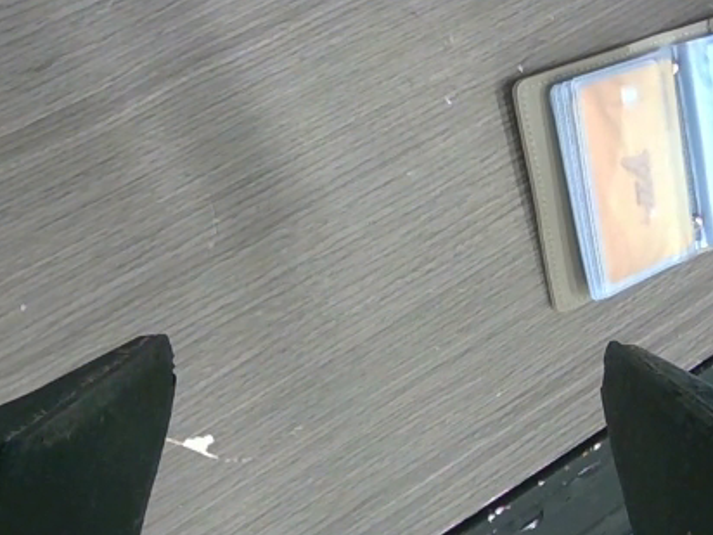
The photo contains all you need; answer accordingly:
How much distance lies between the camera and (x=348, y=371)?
1.013ft

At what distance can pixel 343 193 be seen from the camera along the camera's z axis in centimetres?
29.2

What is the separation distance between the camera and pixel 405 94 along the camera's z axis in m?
0.290

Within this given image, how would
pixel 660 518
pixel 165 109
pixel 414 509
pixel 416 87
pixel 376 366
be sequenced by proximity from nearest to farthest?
pixel 660 518 → pixel 165 109 → pixel 416 87 → pixel 376 366 → pixel 414 509

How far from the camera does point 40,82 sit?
25.3 centimetres

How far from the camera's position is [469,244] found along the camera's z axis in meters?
0.313

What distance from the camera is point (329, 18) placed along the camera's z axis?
276mm

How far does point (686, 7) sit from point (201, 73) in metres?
0.211

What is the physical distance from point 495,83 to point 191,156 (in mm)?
124

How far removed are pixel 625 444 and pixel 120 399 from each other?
86 millimetres

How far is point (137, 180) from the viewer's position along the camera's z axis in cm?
26.9

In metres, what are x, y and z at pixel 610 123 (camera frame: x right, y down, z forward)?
(0.104, -0.059, 0.299)

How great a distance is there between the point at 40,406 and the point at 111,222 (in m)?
0.173

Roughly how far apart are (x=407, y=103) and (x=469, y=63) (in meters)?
0.031

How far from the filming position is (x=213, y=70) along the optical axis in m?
0.268

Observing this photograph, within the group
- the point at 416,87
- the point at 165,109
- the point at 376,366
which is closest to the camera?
the point at 165,109

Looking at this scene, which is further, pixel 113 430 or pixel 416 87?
pixel 416 87

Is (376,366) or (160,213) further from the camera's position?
(376,366)

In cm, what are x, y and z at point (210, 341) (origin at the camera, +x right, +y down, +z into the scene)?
(-5.5, 2.8, 28.9)

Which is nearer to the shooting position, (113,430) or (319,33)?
(113,430)

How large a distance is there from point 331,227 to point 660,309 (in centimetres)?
16.8

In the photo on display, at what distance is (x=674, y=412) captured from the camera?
0.354ft

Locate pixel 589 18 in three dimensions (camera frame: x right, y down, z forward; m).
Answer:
(0.098, -0.104, 0.306)
